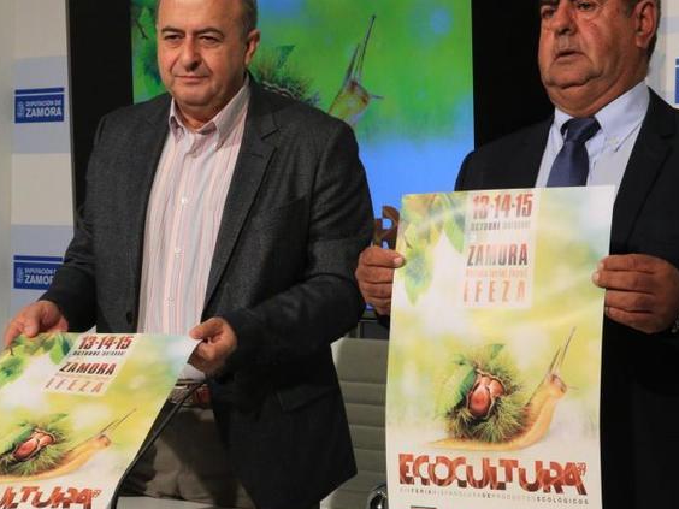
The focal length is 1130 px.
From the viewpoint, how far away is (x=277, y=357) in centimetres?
199

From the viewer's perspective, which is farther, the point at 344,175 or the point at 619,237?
the point at 344,175

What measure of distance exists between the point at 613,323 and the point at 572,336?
0.29 meters

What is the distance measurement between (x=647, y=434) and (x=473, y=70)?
2.39 metres

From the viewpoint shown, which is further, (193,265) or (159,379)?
(193,265)

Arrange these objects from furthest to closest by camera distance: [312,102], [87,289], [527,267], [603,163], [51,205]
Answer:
1. [51,205]
2. [312,102]
3. [87,289]
4. [603,163]
5. [527,267]

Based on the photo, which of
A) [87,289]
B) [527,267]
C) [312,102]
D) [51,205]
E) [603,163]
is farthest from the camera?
[51,205]

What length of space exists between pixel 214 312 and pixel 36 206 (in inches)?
129

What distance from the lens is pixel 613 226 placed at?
180 centimetres

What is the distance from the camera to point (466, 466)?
5.04 ft

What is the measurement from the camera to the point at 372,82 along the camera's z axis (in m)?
4.19

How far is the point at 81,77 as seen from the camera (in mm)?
4733

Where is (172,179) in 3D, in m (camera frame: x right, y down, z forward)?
(-0.33, -0.15, 2.23)

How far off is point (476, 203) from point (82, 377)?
655 mm

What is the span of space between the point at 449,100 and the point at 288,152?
194 centimetres

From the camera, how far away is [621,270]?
1.54 meters

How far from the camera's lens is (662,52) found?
377cm

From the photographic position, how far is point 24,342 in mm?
1889

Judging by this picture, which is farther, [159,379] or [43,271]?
[43,271]

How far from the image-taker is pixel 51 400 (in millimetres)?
1726

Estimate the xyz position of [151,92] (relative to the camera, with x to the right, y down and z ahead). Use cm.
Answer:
(-77, -66, 460)

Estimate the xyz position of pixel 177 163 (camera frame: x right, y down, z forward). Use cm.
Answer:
(-32, -18, 224)

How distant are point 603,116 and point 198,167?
0.80 metres
